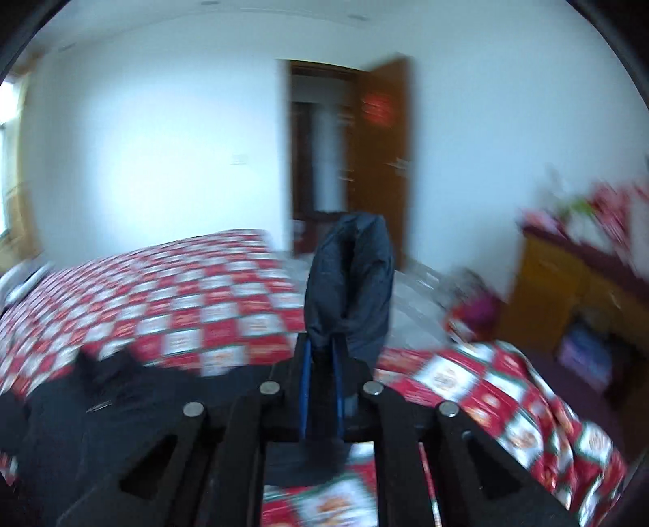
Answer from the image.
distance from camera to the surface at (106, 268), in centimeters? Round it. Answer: The surface at (106, 268) sits about 93 centimeters away.
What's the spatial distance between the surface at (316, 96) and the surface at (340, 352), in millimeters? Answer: Approximately 4294 millimeters.
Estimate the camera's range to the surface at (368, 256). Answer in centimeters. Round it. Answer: Its depth is about 13 centimeters.
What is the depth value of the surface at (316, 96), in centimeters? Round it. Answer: Its depth is about 324 centimeters.
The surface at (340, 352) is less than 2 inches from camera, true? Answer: no
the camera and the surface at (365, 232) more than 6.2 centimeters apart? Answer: yes
